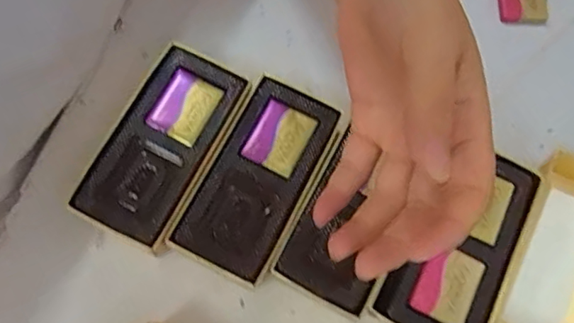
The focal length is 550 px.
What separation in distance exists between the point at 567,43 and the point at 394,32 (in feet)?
0.769

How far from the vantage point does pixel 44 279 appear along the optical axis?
317mm

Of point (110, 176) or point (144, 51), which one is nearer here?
point (110, 176)

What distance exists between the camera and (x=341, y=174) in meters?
0.256

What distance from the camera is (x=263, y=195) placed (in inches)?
12.16

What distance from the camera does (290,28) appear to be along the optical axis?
0.371 meters

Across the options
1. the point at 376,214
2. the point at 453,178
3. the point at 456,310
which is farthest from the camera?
the point at 456,310

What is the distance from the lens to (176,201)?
30.3cm

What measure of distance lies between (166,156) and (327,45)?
13.5 cm

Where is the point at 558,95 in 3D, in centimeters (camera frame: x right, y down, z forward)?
(18.4, -4.5, 37.1)

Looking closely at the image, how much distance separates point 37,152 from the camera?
1.081ft

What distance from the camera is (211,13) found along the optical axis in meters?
0.373

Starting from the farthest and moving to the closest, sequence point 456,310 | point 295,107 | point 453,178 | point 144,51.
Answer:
1. point 144,51
2. point 295,107
3. point 456,310
4. point 453,178

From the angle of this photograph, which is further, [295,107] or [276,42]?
[276,42]

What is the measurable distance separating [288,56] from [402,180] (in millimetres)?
156

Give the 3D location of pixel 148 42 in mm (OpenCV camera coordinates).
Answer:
(-92, -79, 362)

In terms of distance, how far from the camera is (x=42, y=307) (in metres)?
0.313

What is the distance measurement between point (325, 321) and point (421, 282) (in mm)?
64

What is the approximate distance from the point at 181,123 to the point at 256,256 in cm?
8.8

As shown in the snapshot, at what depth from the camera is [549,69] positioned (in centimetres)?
37.7

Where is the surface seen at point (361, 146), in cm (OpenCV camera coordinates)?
(3.5, -0.7, 25.8)

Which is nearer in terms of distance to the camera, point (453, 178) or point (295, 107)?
point (453, 178)

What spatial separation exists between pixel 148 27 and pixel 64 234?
0.145 metres
